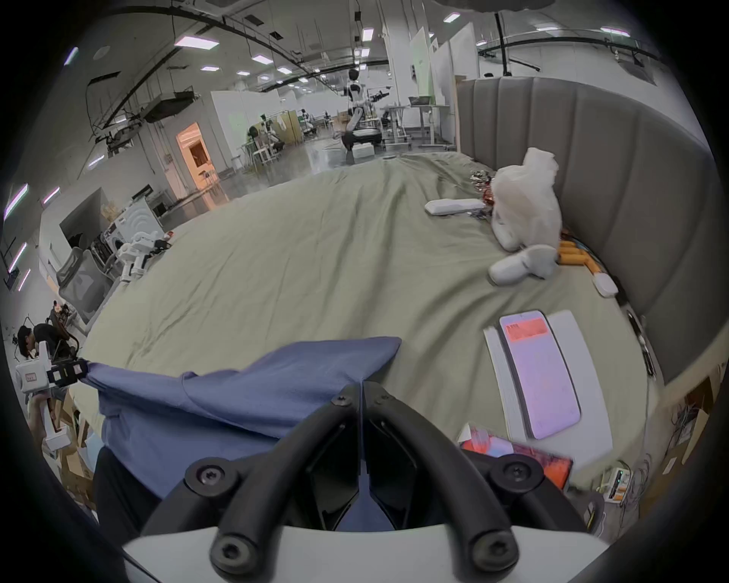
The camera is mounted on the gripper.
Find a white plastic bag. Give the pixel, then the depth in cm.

(525, 205), 27 centimetres

